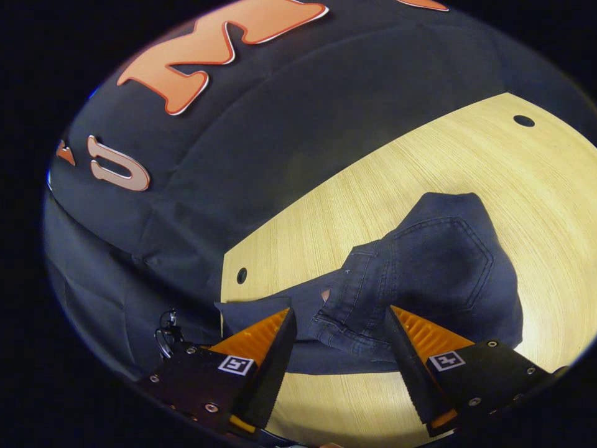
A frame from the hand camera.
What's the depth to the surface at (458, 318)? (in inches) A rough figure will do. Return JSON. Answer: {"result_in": 5}
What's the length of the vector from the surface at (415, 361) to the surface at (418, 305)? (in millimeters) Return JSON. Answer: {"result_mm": 119}
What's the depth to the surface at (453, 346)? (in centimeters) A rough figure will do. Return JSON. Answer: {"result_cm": 6}
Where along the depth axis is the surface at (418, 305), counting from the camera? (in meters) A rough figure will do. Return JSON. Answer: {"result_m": 0.16}
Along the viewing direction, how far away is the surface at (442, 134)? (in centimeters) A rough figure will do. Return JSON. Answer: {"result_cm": 30}
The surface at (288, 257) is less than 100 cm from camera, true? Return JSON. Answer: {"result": true}
